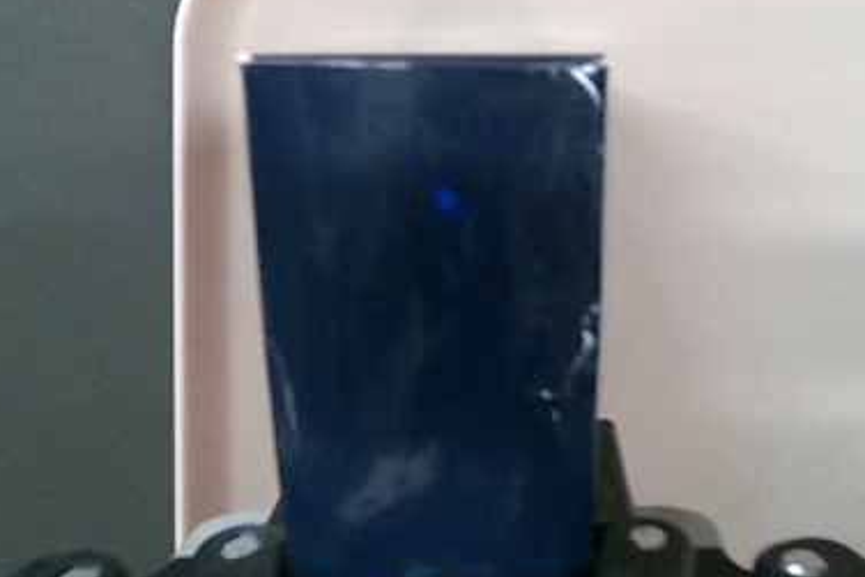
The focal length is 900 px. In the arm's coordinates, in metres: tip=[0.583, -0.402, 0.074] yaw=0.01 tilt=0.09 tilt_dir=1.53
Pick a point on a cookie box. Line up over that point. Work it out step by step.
Cookie box: pixel (424, 318)
Spot straight below the gripper: (455, 451)
Gap right in the image ≈ 0.000 m
Gap up in the image ≈ 0.038 m
Image right, in the arm's axes = (cos(yaw), sin(yaw)) = (cos(0.01), sin(0.01)) = (1.000, 0.010)
Image up, in the arm's axes = (-sin(yaw), cos(yaw)) = (-0.010, 1.000)
Move = gap right · image right + gap up · image up = 0.000 · (1.000, 0.010) + 0.038 · (-0.010, 1.000) = (0.000, 0.038) m
Target = tip + move = (0.583, -0.402) + (0.000, 0.038) = (0.583, -0.364) m
Distance to move = √(0.000² + 0.038²) = 0.038 m
Lined up already (within 0.02 m)? 0.038 ≥ 0.02, so no
